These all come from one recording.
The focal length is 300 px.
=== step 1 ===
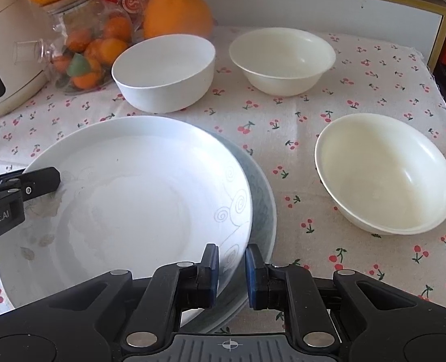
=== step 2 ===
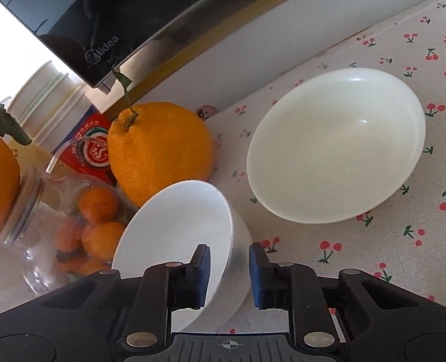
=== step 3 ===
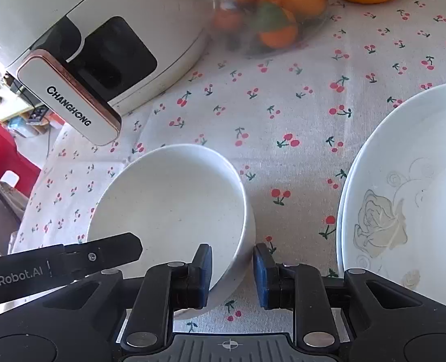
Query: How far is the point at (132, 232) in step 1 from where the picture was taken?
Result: 18.4 cm.
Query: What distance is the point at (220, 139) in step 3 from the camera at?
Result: 24.6 cm.
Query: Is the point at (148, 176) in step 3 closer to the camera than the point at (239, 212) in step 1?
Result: No.
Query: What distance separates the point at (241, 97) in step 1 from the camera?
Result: 31.3 cm.
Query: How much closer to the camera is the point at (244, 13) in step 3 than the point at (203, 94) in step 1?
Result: 5.3 cm.
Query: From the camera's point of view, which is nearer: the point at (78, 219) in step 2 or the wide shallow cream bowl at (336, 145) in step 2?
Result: The wide shallow cream bowl at (336, 145) in step 2.
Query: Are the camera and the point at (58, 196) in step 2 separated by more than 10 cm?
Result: Yes.
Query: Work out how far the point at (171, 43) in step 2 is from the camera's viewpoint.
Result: 32.1 cm.
